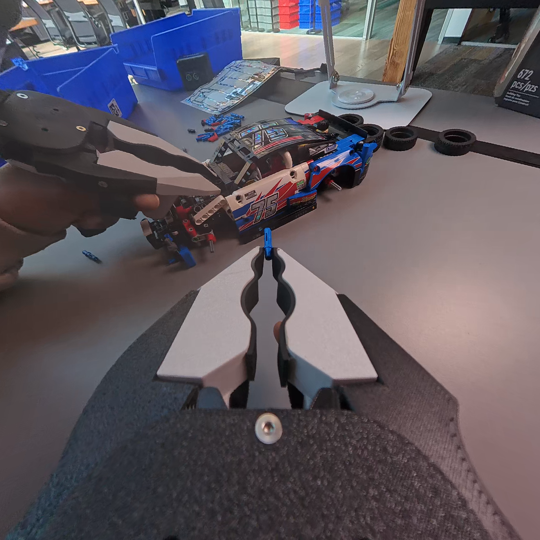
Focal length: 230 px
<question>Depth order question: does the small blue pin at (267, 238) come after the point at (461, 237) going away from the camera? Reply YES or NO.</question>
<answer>NO.</answer>
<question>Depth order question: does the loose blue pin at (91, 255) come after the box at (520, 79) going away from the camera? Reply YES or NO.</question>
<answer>NO.</answer>
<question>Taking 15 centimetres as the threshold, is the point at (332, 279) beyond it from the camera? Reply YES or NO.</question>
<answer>YES.</answer>
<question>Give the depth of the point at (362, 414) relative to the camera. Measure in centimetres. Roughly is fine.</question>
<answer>6 centimetres.</answer>
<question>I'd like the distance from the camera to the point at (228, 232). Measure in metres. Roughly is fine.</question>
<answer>0.26 metres.</answer>
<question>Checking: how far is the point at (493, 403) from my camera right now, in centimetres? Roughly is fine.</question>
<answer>14 centimetres.</answer>
